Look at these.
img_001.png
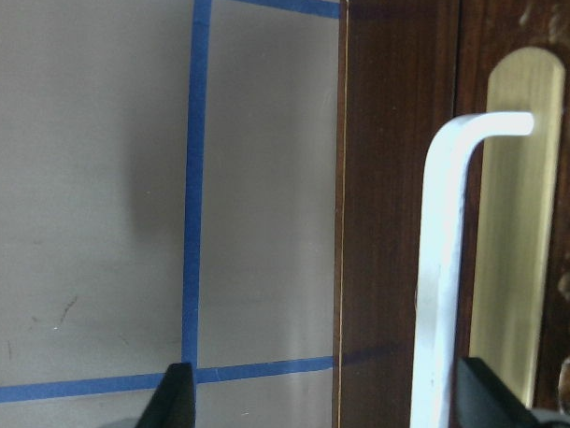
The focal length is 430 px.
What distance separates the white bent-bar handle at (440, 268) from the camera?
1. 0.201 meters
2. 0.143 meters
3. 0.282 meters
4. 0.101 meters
2.
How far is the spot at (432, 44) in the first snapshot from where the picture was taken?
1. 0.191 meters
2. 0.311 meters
1.
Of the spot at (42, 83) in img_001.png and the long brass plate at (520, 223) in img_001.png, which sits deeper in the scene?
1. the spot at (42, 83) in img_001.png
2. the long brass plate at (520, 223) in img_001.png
1.
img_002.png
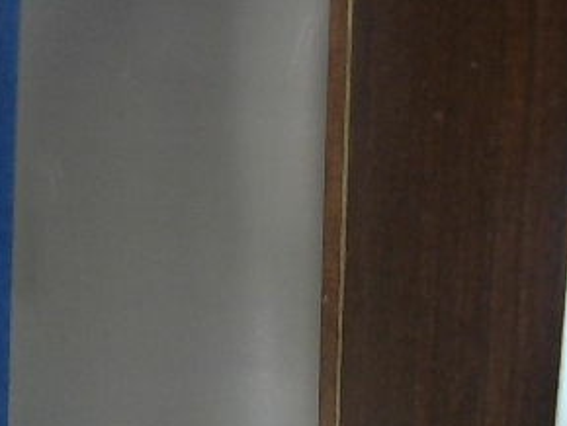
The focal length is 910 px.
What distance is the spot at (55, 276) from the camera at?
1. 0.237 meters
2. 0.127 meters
1.
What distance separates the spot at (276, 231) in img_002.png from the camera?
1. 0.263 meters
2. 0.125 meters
1.
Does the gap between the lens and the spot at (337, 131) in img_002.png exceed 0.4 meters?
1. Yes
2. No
2.
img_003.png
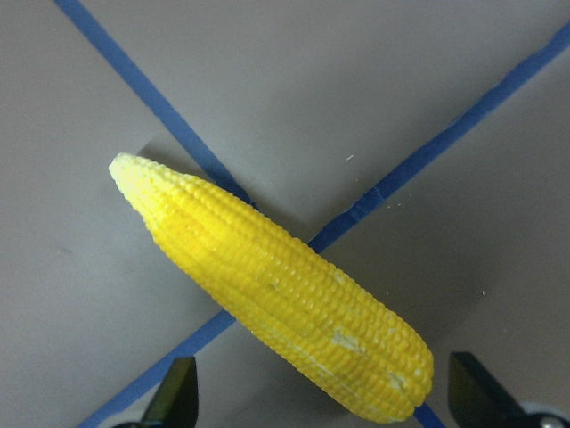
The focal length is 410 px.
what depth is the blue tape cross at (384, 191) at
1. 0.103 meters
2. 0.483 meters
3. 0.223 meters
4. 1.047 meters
3.
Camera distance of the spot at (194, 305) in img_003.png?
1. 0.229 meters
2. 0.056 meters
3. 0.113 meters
1.
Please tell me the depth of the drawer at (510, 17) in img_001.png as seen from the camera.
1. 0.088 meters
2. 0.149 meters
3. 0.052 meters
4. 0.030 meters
2.
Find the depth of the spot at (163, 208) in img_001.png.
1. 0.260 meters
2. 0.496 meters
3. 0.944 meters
1.
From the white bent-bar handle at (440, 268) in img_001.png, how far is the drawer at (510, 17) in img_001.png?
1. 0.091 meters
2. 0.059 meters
1.
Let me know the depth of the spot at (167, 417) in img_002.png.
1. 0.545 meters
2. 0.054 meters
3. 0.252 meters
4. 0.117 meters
3.
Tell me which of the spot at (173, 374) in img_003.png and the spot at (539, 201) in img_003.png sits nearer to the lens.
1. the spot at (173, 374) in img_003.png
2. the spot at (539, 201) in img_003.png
1.
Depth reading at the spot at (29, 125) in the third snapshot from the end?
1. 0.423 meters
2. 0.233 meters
2.
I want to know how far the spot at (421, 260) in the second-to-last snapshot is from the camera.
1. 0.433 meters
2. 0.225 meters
2.
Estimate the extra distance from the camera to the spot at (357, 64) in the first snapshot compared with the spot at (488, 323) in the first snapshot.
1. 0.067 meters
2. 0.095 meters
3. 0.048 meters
2.
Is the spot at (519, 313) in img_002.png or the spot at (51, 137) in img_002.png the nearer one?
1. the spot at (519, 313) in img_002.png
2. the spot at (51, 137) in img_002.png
1.
